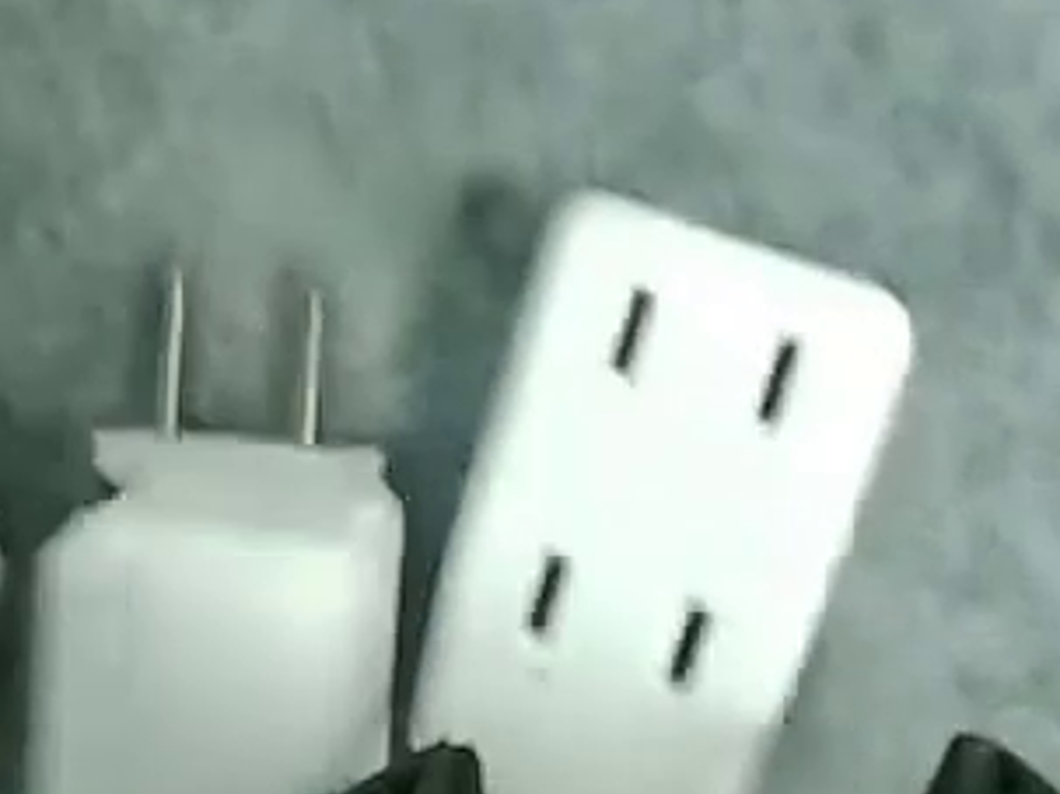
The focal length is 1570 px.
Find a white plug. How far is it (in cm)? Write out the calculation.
Pixel: (694, 403)
Opposite edges: (463, 506), (815, 623)
Apparent size = √((815 − 463)² + (623 − 506)²) = 371 px
Actual size ≈ 3.0 cm
Distance = focal length × actual size ÷ apparent size = 1570 × 3.0 ÷ 371 = 12.7 cm
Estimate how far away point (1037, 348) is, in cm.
13.7
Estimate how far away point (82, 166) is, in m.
0.150
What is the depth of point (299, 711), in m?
0.127
